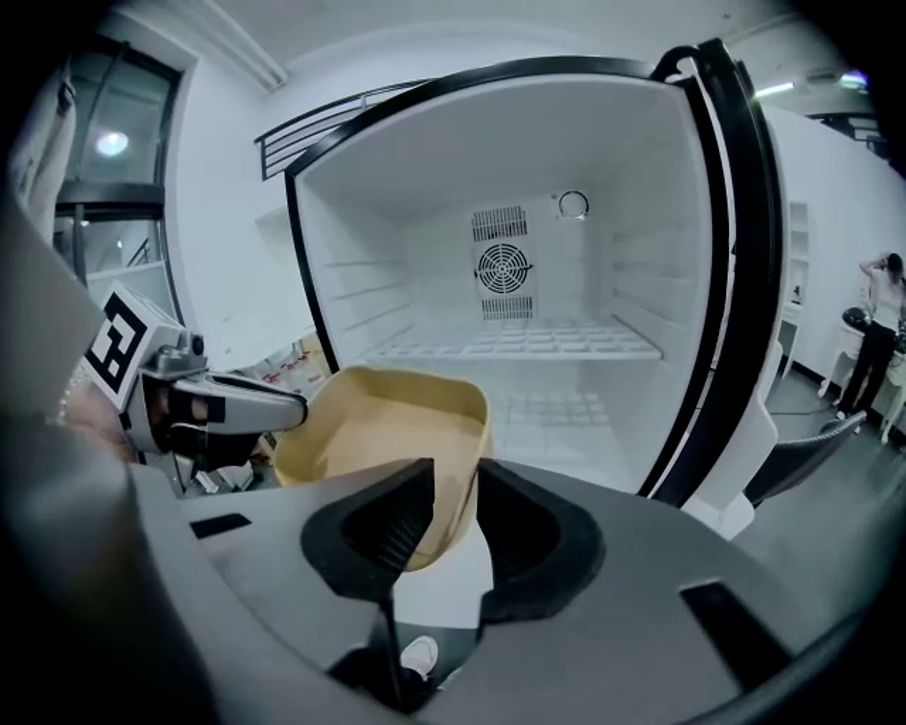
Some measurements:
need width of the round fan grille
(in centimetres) ~8 cm.
